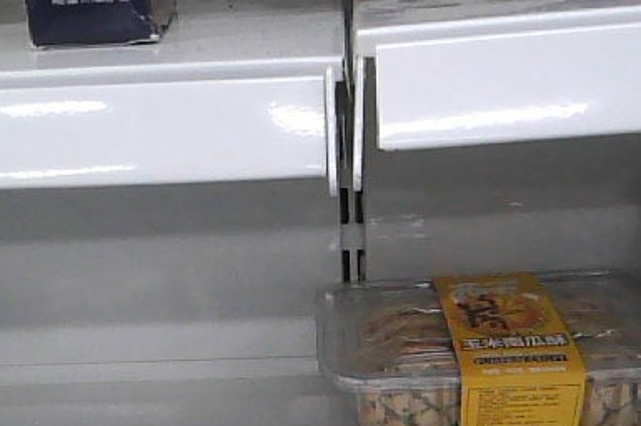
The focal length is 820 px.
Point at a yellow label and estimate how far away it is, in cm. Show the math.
Location: (520, 356)
Opposite edges: (461, 379), (583, 365)
Size in the image = sqrt((583 - 461)^2 + (379 - 365)^2) = 123 px
Actual size: about 7.3 cm
Depth = focal length * actual size / size in the image = 820 * 7.3 / 123 = 48.7 cm
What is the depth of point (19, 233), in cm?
63.3
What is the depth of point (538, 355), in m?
0.50
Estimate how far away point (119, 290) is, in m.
0.65
